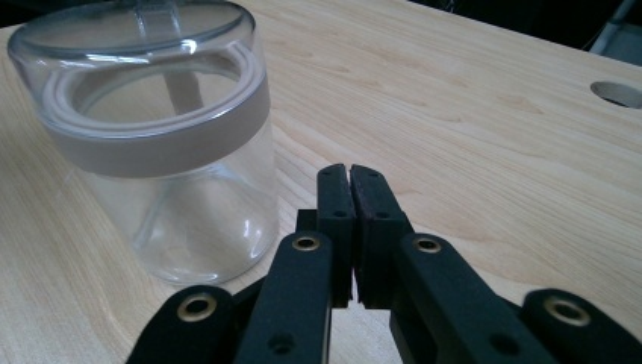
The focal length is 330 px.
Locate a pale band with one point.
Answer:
(162,143)

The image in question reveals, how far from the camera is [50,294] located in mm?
155

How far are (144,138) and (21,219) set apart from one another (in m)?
0.15

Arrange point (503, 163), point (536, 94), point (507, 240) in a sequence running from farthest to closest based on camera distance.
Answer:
point (536, 94), point (503, 163), point (507, 240)

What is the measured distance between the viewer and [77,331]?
0.14 metres

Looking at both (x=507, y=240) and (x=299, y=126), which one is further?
(x=299, y=126)

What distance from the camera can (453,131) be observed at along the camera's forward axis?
25.5 centimetres

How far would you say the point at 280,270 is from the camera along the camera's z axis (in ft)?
0.21

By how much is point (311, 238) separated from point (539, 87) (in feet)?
1.08

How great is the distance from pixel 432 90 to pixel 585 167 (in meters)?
0.13

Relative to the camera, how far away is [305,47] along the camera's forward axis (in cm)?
35.5

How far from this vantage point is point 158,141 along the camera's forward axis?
97mm

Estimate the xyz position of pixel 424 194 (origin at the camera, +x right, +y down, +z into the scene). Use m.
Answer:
(0.065, 0.008, 0.207)

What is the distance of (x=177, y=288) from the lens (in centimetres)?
15.9

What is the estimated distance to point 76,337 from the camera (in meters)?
0.14

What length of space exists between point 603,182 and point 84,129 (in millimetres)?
288

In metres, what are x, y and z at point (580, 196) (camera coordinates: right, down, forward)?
(0.167, 0.009, 0.210)

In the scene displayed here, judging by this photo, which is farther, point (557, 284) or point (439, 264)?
point (557, 284)
